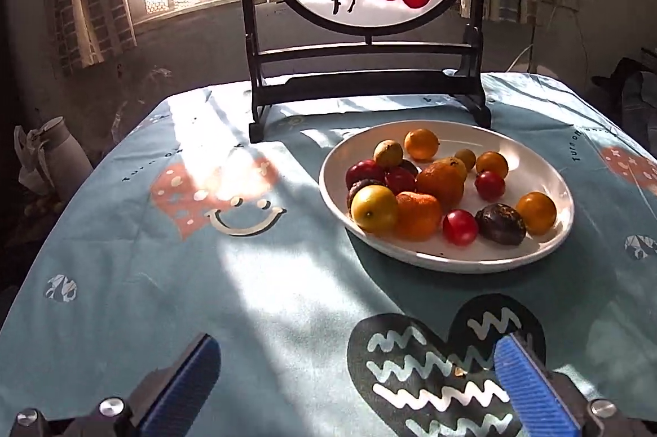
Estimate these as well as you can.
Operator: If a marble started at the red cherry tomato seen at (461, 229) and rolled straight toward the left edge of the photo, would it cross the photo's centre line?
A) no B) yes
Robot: B
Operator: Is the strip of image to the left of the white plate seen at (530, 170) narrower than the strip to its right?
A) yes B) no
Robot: B
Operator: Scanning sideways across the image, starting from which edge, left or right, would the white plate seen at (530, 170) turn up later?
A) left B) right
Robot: A
